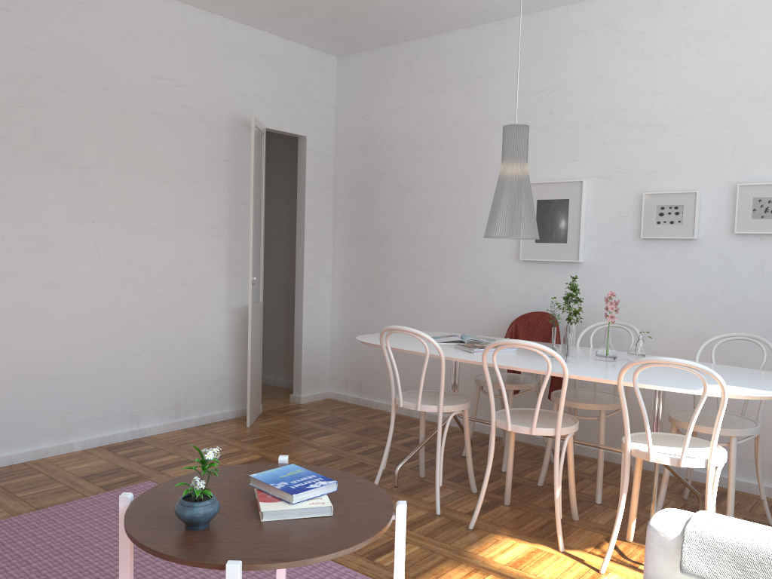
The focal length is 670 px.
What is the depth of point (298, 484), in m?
1.614
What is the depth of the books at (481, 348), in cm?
358.9
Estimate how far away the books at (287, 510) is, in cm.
160.3
